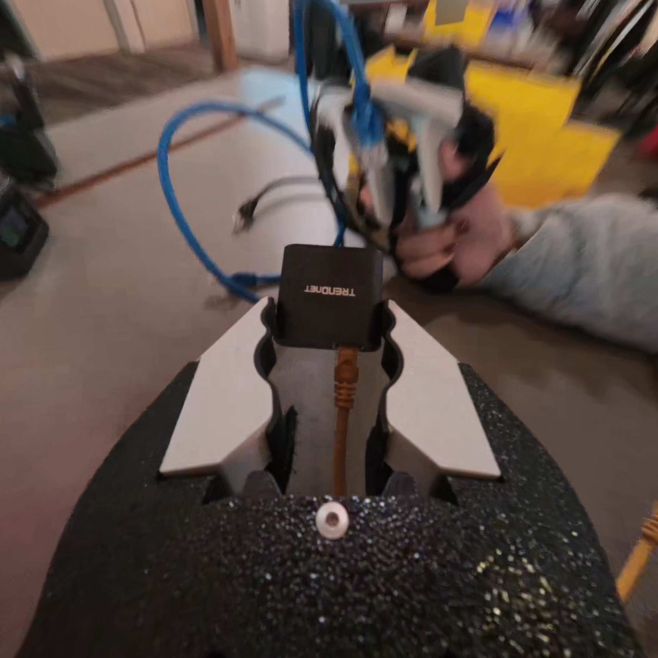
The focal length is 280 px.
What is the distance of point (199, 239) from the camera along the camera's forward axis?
27.9 cm

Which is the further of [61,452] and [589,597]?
[61,452]

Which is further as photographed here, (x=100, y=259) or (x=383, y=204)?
(x=100, y=259)

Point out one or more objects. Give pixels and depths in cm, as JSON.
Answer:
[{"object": "black switch", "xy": [331, 295], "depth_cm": 13.2}]

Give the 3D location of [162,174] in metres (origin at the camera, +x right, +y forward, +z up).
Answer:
(-0.114, 0.188, 0.105)

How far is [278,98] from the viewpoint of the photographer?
0.57m

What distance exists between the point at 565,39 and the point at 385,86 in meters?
3.33

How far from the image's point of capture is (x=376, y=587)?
42mm

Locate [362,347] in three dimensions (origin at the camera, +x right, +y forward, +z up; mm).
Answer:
(16, 129, -9)

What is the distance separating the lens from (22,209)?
0.23 metres

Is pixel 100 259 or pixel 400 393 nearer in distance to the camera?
pixel 400 393

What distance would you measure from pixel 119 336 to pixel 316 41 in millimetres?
2184

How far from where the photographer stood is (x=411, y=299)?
259 millimetres

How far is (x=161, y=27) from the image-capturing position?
11.051 ft

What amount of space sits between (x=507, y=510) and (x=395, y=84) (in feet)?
0.55

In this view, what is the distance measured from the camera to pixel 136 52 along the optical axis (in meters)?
3.14

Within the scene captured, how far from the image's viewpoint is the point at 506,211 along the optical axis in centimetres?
25.1

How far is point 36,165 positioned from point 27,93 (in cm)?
6.6
